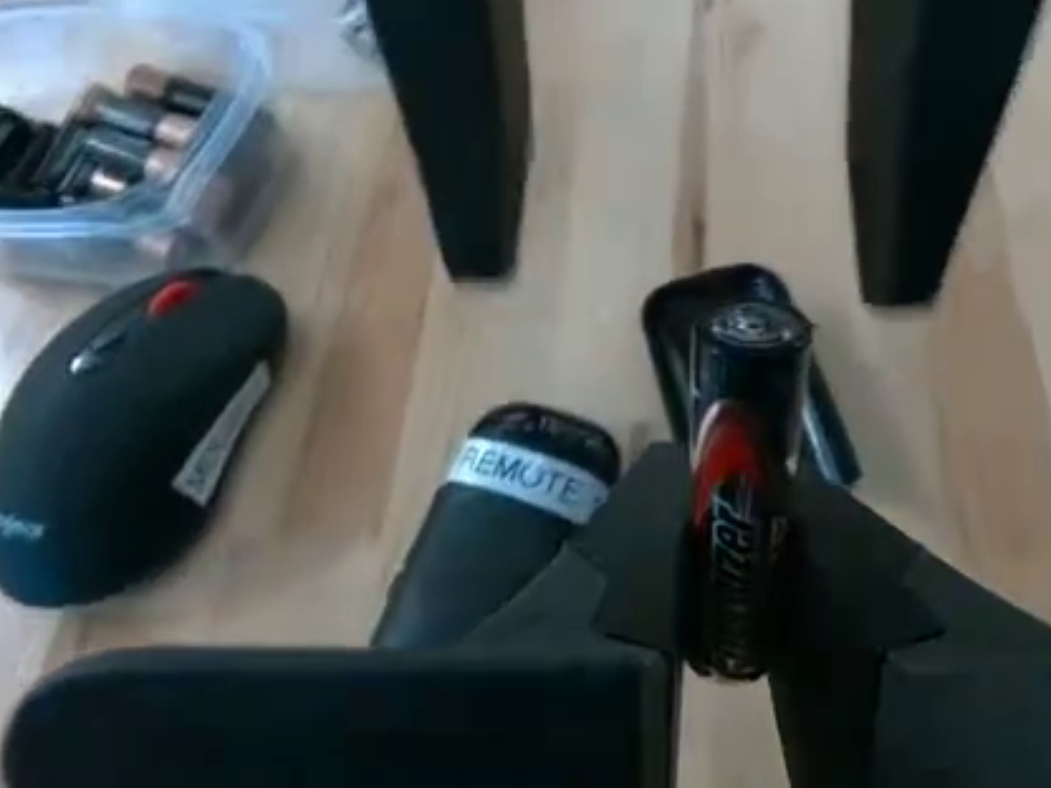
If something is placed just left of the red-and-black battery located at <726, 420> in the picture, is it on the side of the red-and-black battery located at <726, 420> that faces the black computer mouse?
yes
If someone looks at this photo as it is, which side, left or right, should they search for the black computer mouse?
left
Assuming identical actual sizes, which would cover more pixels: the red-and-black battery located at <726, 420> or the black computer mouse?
the red-and-black battery
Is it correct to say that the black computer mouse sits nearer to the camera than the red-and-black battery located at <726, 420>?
no
